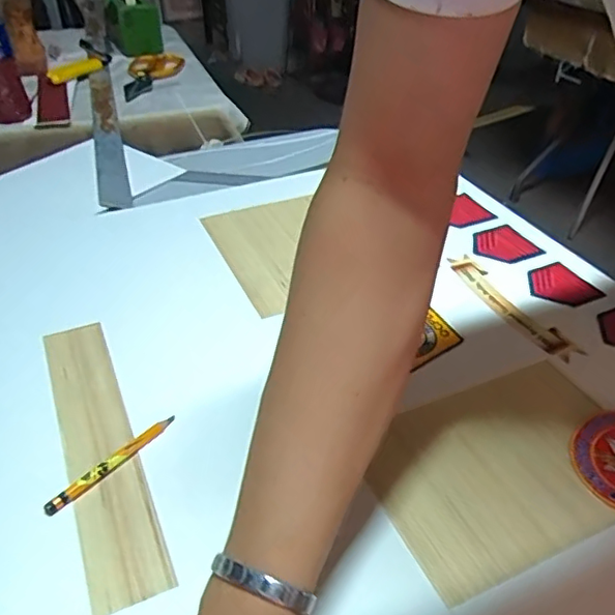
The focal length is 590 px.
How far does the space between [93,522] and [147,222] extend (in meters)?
0.416

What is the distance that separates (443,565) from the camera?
349 mm

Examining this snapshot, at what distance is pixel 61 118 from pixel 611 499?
876 mm

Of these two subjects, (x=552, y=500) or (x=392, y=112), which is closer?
(x=392, y=112)

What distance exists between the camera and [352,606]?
1.080 feet

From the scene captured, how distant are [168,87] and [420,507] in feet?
3.002

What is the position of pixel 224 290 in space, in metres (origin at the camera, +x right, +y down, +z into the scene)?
(-0.108, -0.021, 0.772)

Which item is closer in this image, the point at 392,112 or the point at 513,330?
the point at 392,112

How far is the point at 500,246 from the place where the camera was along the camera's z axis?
613 mm

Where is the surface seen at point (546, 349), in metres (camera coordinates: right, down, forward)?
(0.206, 0.037, 0.507)

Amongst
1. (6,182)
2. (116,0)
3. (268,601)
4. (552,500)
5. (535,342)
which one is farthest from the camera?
(116,0)

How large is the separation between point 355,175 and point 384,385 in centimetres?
10.9

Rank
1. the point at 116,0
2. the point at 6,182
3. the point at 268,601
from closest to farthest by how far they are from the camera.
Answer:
1. the point at 268,601
2. the point at 6,182
3. the point at 116,0

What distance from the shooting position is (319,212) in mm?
321

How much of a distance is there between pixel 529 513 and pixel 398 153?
247 mm

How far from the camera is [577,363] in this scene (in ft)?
1.614

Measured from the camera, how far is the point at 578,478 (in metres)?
0.403

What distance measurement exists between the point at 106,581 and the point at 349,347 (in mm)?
204

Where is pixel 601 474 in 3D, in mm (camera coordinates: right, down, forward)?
(202, 115, 401)

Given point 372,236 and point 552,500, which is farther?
point 552,500

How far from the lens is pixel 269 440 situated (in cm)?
30.0

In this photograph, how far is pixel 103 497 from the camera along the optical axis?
0.396 meters

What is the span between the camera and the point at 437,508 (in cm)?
37.9
